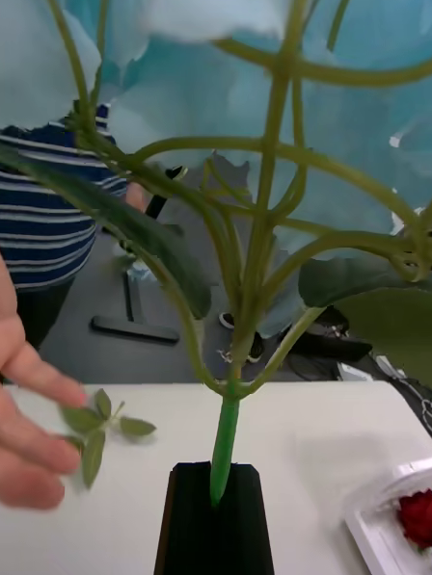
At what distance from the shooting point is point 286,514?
0.509 m

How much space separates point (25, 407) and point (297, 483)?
392 millimetres

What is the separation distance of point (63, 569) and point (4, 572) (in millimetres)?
49

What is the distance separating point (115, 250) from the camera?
6.441 feet

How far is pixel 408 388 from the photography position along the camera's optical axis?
2.509 m

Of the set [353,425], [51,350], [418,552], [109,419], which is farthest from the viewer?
[51,350]

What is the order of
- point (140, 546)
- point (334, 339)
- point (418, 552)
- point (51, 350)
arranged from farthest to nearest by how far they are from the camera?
point (334, 339) > point (51, 350) > point (418, 552) > point (140, 546)

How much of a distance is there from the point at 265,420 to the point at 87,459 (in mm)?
300

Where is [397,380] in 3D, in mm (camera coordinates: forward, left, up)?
(2507, -1212, -625)

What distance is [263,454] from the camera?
564 millimetres

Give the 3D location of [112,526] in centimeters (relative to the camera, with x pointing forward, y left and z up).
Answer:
(38.9, 10.7, -24.8)

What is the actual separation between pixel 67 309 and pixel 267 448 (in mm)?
1177

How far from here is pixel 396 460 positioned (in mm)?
723

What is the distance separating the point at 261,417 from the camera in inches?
24.22

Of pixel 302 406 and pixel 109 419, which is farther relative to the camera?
pixel 302 406

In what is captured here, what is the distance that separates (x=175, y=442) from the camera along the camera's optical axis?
49.8 cm

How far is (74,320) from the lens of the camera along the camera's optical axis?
1.512 meters

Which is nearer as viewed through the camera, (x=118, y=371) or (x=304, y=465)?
(x=304, y=465)

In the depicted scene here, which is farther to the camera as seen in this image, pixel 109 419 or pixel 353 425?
pixel 353 425

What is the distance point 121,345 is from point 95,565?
1.224 meters

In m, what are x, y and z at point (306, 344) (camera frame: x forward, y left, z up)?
(2.133, -0.508, -0.321)

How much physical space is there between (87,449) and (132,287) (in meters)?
1.423

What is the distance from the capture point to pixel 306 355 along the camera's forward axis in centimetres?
220.7
